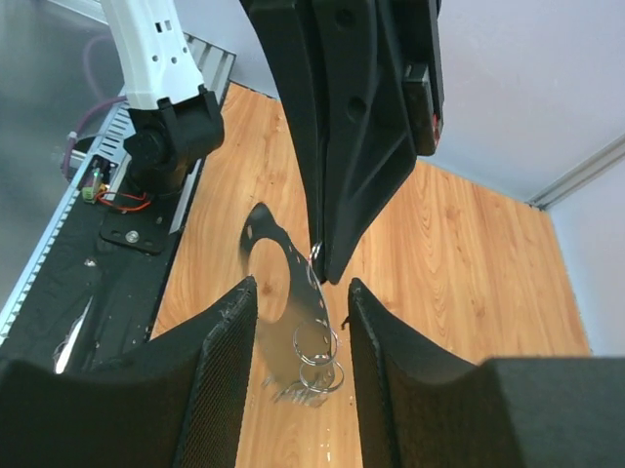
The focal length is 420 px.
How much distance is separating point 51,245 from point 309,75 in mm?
390

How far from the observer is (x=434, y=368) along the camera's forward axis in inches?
2.78

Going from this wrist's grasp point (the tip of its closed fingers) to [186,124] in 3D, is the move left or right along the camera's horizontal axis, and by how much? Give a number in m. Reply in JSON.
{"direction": "left", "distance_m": 0.121}

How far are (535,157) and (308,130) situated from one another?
81.7 centimetres

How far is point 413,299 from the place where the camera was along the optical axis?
2.008ft

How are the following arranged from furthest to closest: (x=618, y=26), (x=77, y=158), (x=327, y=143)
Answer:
(x=618, y=26), (x=77, y=158), (x=327, y=143)

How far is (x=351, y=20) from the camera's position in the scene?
146mm

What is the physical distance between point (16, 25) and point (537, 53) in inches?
30.26

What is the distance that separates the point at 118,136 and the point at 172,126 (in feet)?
0.591

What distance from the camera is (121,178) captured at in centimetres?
50.8

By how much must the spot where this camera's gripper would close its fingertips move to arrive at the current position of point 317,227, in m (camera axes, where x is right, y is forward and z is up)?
(0.006, 0.040, 0.022)

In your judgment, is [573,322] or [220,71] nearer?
[220,71]

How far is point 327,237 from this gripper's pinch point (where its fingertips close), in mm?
44

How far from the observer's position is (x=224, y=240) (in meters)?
0.531

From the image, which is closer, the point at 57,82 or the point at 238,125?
the point at 57,82

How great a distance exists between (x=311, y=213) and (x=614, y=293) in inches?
30.54

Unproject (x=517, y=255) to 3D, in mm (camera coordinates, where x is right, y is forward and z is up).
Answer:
(379, 770, -41)

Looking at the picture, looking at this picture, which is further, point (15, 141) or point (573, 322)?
point (573, 322)

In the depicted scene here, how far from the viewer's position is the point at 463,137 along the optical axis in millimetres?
816

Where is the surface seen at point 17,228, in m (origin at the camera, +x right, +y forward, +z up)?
(-0.304, 0.432, 0.006)

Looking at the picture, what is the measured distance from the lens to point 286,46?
0.529ft

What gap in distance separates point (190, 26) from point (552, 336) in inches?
31.24

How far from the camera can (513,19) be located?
2.060ft

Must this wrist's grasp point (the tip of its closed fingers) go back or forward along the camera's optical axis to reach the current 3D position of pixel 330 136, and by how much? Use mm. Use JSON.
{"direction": "forward", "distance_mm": 25}

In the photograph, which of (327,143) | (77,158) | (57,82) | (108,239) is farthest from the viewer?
(57,82)

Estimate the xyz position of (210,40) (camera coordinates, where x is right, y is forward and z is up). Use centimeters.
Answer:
(-17.2, 70.4, 32.6)

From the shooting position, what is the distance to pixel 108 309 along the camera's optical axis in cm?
43.1
